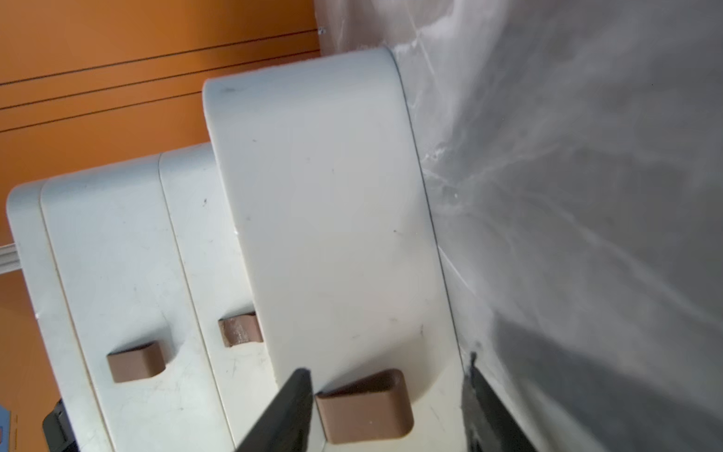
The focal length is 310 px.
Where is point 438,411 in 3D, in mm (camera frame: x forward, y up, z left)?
(144, -78, -35)

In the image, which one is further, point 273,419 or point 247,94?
point 247,94

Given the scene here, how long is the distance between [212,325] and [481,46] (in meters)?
0.250

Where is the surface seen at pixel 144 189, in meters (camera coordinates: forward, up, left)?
(0.222, 0.024, 0.145)

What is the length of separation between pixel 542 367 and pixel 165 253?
0.240 m

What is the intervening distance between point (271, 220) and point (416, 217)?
2.27 inches

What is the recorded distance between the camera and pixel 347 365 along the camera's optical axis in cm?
13.5

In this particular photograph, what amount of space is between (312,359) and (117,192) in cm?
18.1

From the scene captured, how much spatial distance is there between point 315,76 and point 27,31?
1.712ft

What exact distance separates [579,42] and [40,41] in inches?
24.10

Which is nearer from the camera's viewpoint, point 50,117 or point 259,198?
point 259,198

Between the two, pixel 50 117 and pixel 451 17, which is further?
pixel 50 117

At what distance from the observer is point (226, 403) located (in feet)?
0.834

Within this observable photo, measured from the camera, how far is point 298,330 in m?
0.131

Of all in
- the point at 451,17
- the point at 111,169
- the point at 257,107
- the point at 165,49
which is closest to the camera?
the point at 451,17

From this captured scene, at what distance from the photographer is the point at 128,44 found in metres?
0.434

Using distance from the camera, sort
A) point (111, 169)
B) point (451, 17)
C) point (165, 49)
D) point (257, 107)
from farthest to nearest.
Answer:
point (165, 49), point (111, 169), point (257, 107), point (451, 17)

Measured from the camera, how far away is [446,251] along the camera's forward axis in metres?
0.120

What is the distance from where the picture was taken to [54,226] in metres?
0.218

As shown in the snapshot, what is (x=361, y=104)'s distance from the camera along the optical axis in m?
0.122

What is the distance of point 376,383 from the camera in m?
0.130

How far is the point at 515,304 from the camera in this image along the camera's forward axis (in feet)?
0.254

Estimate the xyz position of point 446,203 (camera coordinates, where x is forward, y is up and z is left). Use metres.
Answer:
(0.106, 0.007, -0.030)
